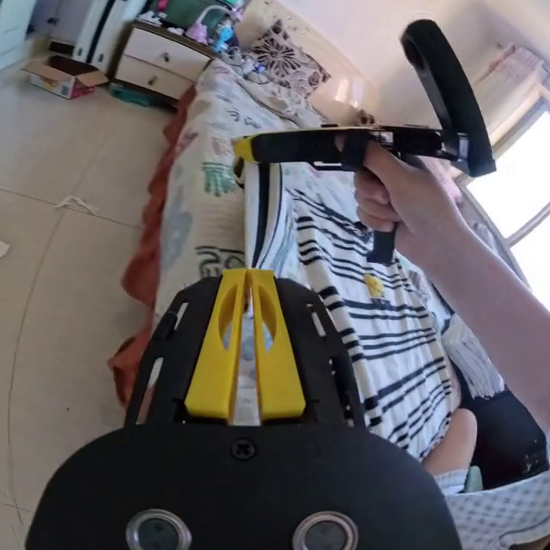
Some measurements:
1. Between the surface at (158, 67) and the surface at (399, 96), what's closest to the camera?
The surface at (158, 67).
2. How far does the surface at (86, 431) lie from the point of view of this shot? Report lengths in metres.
Around 0.359 m.
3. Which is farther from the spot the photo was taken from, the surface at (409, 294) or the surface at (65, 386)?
The surface at (409, 294).
